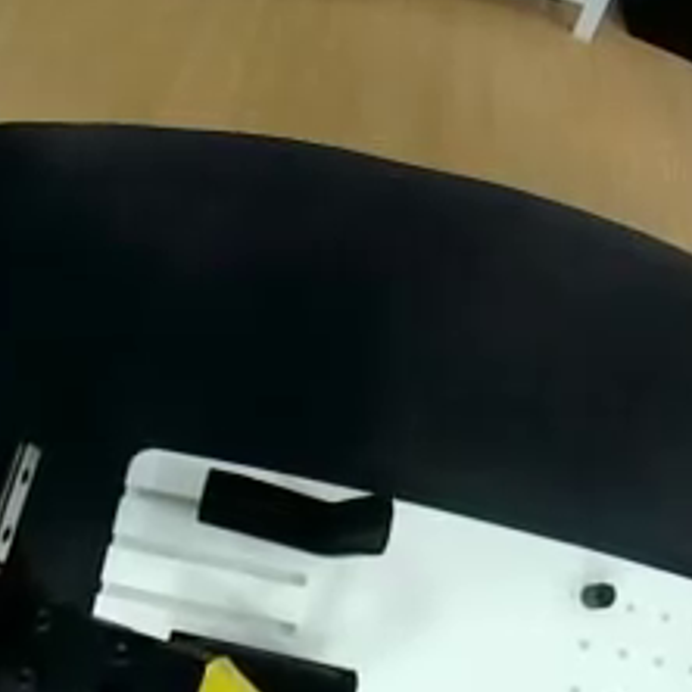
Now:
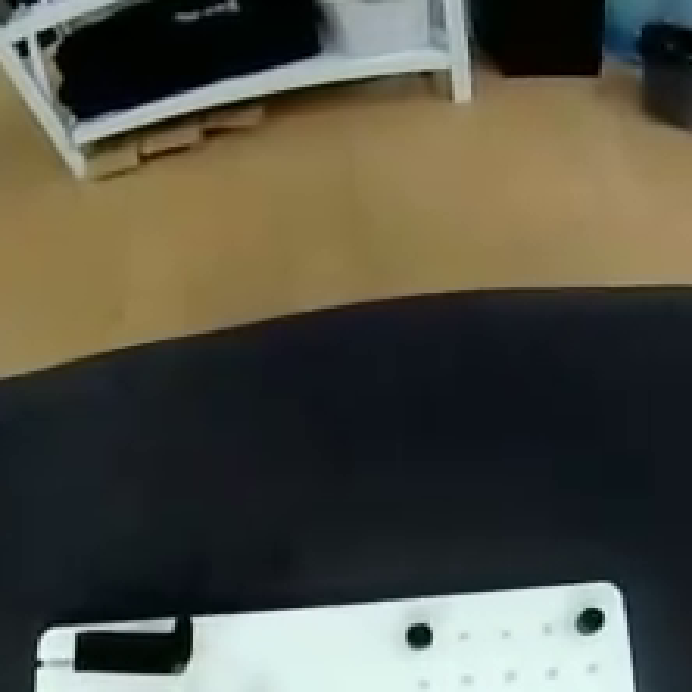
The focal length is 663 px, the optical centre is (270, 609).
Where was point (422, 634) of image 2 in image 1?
[604, 595]
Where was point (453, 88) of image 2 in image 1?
[576, 23]
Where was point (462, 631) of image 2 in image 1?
[631, 602]
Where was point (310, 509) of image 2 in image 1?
[505, 412]
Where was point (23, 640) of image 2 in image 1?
[100, 458]
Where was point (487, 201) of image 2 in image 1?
[575, 137]
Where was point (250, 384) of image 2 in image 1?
[458, 245]
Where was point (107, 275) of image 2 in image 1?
[158, 70]
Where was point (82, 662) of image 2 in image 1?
[209, 509]
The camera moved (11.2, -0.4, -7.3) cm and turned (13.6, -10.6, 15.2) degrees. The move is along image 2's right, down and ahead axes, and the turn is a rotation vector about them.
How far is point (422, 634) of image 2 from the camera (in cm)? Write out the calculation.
Match in image 1: (604, 595)
Lens distortion: too large to triangulate
Depth by eye: about 28.9 cm
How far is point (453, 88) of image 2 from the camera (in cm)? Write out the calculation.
Match in image 1: (576, 23)
Lens distortion: too large to triangulate
Depth by eye: about 133.8 cm
